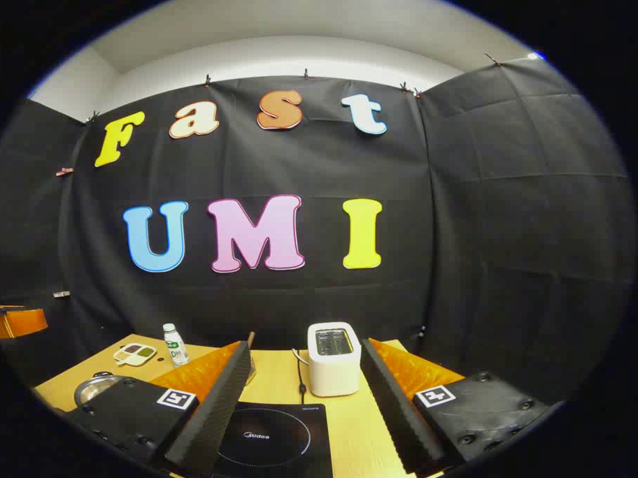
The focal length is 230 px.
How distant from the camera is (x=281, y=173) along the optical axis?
0.87 meters

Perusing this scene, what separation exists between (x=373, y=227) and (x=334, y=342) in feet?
1.85

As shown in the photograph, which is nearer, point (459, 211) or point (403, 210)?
point (459, 211)

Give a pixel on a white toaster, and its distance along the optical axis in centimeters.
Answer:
[333, 358], 43.7 centimeters

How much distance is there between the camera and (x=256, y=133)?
857 mm

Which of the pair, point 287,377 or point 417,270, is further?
point 417,270

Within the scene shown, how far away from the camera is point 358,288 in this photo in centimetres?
90.8

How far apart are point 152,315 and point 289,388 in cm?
73.6

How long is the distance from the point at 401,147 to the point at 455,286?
0.76 meters

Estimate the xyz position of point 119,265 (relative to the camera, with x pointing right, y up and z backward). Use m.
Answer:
(-0.898, -0.132, -0.708)

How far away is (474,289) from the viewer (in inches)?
28.25

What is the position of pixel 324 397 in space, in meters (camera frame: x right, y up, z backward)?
(0.022, -0.464, -0.443)

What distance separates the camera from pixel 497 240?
640mm

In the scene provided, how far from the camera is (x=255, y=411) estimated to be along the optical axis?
332 millimetres

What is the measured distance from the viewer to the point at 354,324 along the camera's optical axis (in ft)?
2.97

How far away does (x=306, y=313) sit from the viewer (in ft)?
2.88

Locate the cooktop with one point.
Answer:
(272, 439)

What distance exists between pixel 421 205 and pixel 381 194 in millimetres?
210

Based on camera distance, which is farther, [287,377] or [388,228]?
[388,228]
